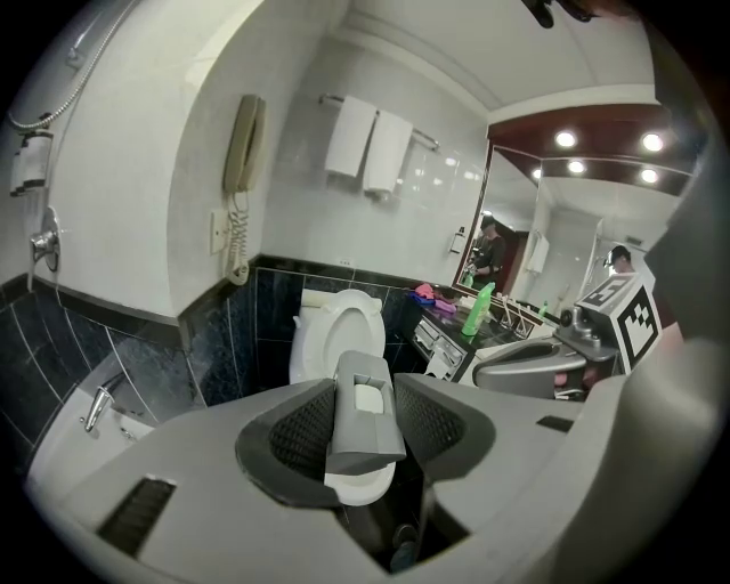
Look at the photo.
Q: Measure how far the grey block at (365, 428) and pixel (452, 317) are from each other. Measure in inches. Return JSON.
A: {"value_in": 34}
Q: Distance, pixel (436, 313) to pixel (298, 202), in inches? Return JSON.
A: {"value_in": 33}
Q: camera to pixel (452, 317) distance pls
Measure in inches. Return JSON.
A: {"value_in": 32}
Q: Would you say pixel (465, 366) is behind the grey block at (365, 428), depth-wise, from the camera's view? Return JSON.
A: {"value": true}
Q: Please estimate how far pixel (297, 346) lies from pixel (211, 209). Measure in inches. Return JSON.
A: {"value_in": 26}
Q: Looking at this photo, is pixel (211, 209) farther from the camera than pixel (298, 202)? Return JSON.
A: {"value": false}
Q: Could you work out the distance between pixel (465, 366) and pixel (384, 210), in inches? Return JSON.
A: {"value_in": 31}
